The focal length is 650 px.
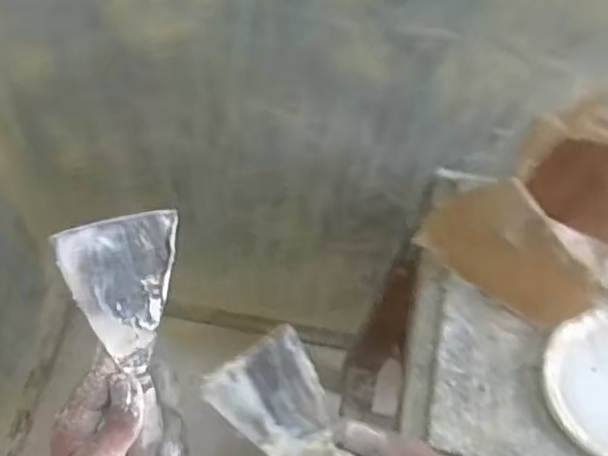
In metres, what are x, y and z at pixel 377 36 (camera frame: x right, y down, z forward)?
(0.079, -0.218, 0.823)

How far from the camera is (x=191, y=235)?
4.090 ft

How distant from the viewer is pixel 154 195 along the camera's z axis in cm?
114.6

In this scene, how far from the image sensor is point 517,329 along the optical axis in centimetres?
75.1

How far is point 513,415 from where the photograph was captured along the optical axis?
69.4 centimetres

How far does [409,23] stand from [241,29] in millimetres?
198

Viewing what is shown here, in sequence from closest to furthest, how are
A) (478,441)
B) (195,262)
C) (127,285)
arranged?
(127,285), (478,441), (195,262)

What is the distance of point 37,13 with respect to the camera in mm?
829

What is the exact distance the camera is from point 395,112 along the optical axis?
0.929m

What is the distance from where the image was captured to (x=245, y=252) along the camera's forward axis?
1287 millimetres

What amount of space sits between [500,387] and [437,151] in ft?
1.241

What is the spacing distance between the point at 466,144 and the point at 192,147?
0.412 meters

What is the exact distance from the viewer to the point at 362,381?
1.322m

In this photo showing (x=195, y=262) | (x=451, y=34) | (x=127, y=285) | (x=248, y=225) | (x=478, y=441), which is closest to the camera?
(x=127, y=285)

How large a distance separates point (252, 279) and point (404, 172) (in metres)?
0.464

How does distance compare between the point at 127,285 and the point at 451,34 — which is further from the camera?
the point at 451,34

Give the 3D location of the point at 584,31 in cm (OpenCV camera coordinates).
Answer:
(28.5, -19.6, 76.3)

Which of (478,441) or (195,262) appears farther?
(195,262)

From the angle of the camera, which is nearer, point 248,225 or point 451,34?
point 451,34

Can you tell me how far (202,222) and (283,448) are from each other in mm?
881

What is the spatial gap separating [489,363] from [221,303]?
0.802 metres

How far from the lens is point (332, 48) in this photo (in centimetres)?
84.5

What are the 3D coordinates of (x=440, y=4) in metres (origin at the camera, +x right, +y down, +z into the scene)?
(0.140, -0.234, 0.773)
